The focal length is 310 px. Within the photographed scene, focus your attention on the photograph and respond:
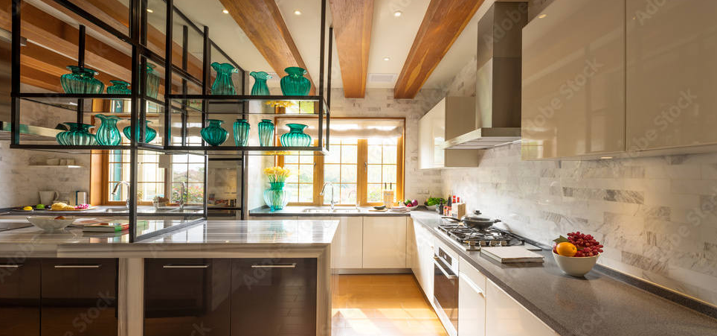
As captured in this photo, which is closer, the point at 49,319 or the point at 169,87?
the point at 49,319

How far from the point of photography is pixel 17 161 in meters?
4.14

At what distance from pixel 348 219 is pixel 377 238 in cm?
46

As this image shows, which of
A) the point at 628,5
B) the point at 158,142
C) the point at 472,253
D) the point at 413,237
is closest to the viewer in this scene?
the point at 628,5

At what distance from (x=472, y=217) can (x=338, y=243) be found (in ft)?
5.76

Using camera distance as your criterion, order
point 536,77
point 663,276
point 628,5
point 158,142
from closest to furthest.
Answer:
1. point 628,5
2. point 663,276
3. point 536,77
4. point 158,142

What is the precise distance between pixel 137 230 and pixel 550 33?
2.67 metres

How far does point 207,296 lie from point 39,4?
95.4 inches

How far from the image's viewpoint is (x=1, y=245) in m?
1.76

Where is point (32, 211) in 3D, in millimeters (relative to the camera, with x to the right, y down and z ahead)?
(-4102, 554, 3864)

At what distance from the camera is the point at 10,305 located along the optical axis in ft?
5.80

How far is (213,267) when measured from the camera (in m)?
1.90

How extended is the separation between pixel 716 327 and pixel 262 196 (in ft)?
14.0

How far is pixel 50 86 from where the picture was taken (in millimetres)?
3956

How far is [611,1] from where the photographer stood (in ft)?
3.86

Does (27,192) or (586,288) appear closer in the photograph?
(586,288)

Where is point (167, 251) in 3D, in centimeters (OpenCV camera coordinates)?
(-116, 51, 188)

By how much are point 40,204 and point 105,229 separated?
338 centimetres

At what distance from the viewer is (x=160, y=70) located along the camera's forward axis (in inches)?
90.5

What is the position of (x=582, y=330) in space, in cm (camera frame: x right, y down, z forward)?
(73, 53, 102)

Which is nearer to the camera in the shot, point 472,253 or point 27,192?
point 472,253

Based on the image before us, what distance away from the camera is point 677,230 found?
1279mm

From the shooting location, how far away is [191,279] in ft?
6.16
